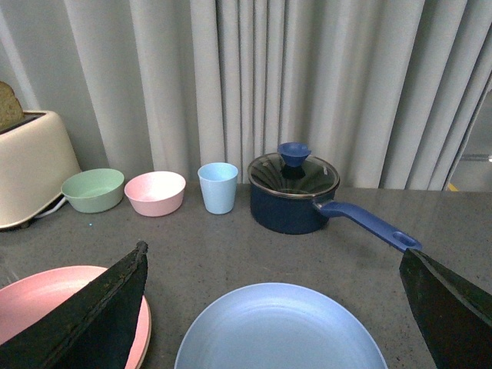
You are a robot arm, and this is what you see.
Up/down (gripper camera) from the gripper axis to the light blue plate at (281, 330) - Down.
the light blue plate at (281, 330) forward separation from the fingertips along the gripper's axis - 16.2 centimeters.
range to the pink plate at (46, 296) from gripper tips - 43.4 centimeters.
the light blue plate at (281, 330) horizontal side vs hand - Right.
